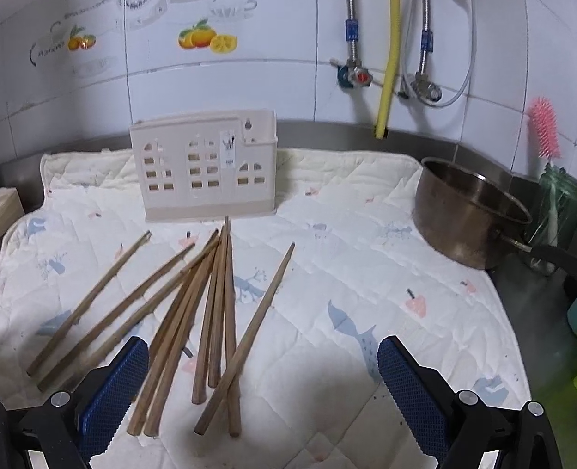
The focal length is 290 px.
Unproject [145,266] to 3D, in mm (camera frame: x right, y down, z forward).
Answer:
(-162, 35, 293)

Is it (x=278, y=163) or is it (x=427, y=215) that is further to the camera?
(x=278, y=163)

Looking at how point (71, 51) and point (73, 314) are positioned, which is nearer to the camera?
point (73, 314)

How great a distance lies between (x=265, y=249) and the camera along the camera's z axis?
0.334 meters

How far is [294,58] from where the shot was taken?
419 millimetres

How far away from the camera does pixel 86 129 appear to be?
42.4 centimetres

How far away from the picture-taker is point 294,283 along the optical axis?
0.931ft

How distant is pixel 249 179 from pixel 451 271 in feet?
0.947

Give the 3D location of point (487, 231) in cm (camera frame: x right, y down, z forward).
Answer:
(24.4, -1.0, 28.6)

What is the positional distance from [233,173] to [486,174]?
0.443 metres

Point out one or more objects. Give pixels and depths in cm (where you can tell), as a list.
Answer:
- steel saucepan (470, 218): 29.2 cm
- beige plastic utensil holder (209, 167): 34.8 cm
- pink brush (545, 128)
- cream quilted mat (354, 269): 30.9 cm

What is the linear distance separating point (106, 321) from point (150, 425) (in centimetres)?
11.8

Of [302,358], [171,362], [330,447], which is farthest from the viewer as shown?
[302,358]

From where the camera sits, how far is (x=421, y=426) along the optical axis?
0.217 ft

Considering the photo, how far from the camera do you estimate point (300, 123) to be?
0.465 meters

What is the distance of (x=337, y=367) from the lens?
0.202 meters

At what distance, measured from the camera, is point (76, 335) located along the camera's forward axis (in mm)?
199

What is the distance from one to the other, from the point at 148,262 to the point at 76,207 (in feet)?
0.807
